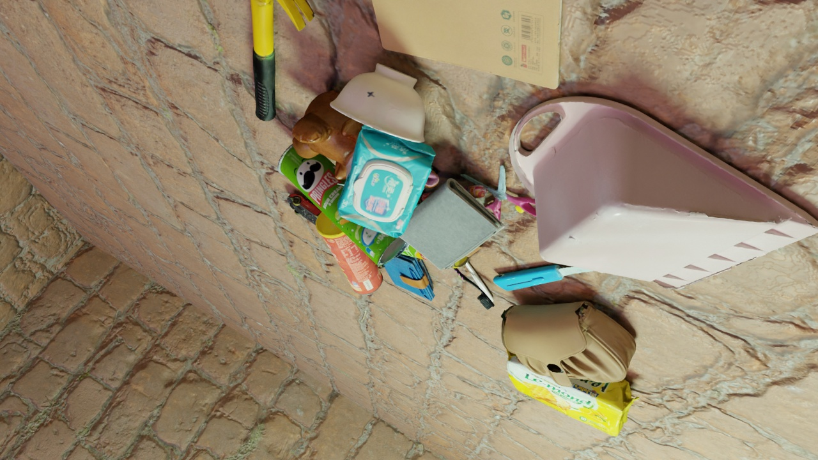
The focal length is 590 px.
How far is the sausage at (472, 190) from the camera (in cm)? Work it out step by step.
Opposite edges: (422, 193), (491, 194)
Physical span ≈ 9.7 cm
Span in pixels = √((491 − 422)² + (194 − 193)²) = 69 px
Depth = focal length × physical span / span in pixels = 590 × 9.7 / 69 = 82.9 cm
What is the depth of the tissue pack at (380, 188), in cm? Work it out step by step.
Opposite edges: (398, 137), (370, 229)
Physical span ≈ 11.7 cm
Span in pixels = √((398 − 370)² + (229 − 137)²) = 96 px
Depth = focal length × physical span / span in pixels = 590 × 11.7 / 96 = 71.9 cm
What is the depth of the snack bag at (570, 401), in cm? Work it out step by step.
Opposite edges: (508, 357), (628, 412)
Physical span ≈ 24.7 cm
Span in pixels = √((628 − 508)² + (412 − 357)²) = 132 px
Depth = focal length × physical span / span in pixels = 590 × 24.7 / 132 = 110.4 cm
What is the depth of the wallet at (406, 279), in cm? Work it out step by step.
Opposite edges: (383, 266), (433, 289)
Physical span ≈ 10.5 cm
Span in pixels = √((433 − 383)² + (289 − 266)²) = 55 px
Depth = focal length × physical span / span in pixels = 590 × 10.5 / 55 = 112.6 cm
